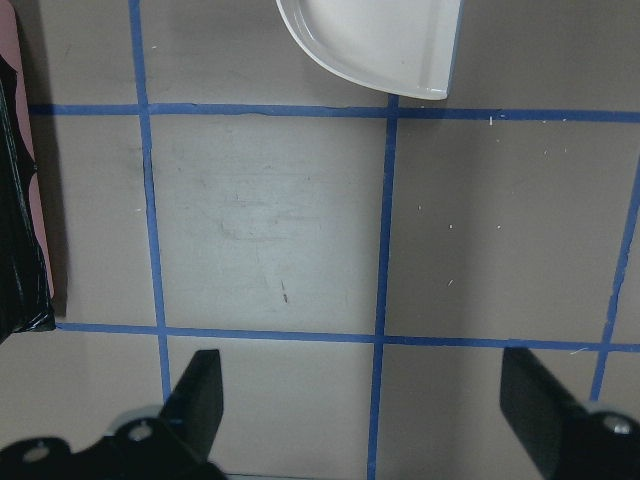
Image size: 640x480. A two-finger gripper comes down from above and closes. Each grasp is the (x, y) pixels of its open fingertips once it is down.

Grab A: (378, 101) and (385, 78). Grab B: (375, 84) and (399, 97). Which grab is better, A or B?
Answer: A

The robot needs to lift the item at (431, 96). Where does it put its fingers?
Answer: [[383, 105], [390, 76]]

